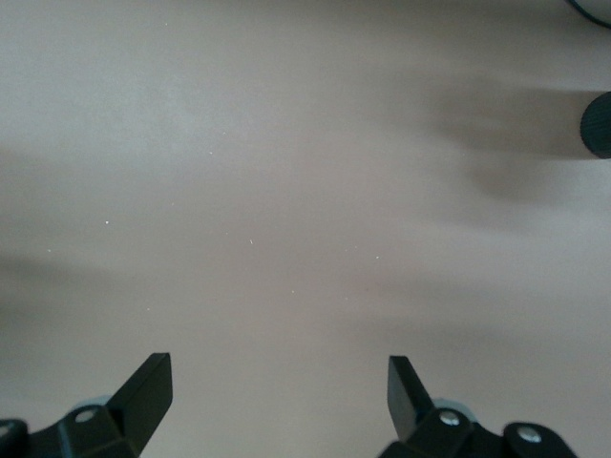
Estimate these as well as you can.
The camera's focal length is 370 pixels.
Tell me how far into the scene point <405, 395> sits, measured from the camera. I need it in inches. 4.7 inches.
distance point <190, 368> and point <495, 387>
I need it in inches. 19.2 inches.
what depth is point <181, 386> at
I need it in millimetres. 596 millimetres.
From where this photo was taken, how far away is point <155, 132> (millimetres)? 541 millimetres.
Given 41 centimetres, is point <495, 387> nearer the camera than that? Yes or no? No.
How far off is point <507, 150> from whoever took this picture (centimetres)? 53.6 centimetres.
